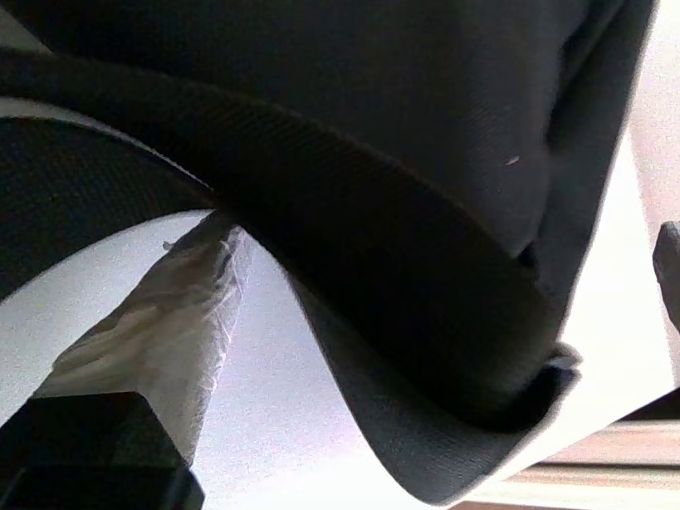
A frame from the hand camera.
Measure how far point (651, 492) and point (666, 479) are from each other. In meters, please. Answer in JSON.
Answer:
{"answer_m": 0.018}
How distant is point (656, 153) from point (638, 146) (meters)? Answer in JSON.
Answer:
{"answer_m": 0.019}
is point (638, 146) behind point (666, 479) depth-wise
Answer in JSON.
Answer:
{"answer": true}
Would point (656, 153) be more than 0.2m from the camera in this shot? Answer in JSON.
Answer:
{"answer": true}
I want to know how far point (651, 492) is from the camera. In meters, please. Answer in JSON.
Answer:
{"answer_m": 0.423}
